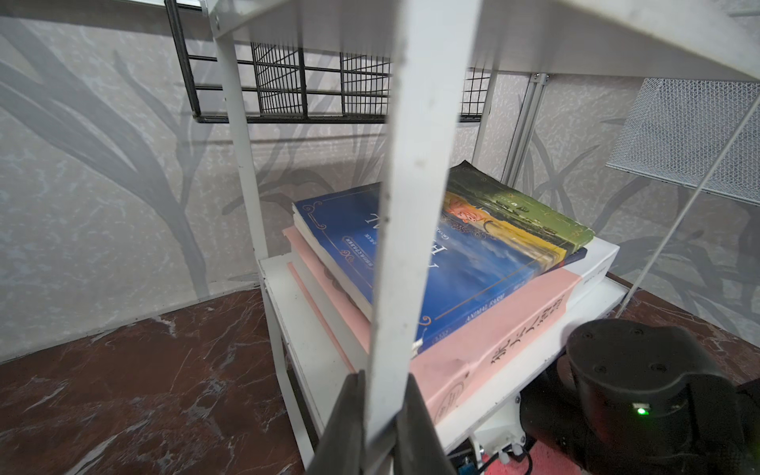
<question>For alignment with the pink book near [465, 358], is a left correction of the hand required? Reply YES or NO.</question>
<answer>NO</answer>
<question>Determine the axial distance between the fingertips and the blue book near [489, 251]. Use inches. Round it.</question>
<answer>4 inches</answer>
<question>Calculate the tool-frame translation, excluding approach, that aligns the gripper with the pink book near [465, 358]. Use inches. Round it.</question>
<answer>2 inches right and 1 inch down</answer>
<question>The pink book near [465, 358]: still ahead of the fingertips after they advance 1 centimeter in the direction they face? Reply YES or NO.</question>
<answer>YES</answer>
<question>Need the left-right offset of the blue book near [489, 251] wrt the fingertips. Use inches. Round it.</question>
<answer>3 inches right</answer>
